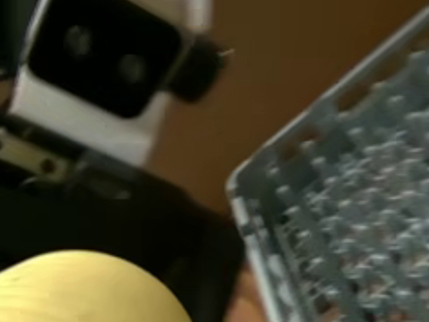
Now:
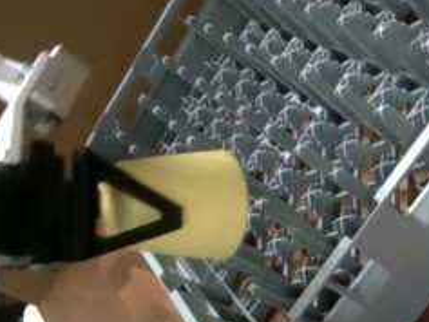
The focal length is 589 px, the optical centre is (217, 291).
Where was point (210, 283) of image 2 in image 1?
out of view
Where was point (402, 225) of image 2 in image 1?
out of view
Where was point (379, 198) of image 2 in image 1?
out of view
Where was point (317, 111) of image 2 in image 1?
out of view
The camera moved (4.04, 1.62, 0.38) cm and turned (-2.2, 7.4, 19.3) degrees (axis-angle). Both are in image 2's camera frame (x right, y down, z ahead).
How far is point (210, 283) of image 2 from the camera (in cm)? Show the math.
Same point in image 1: out of view, so can't triangulate
Estimated depth ≈ 58.5 cm
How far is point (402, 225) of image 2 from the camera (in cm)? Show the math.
Same point in image 1: out of view, so can't triangulate
Estimated depth ≈ 38.6 cm
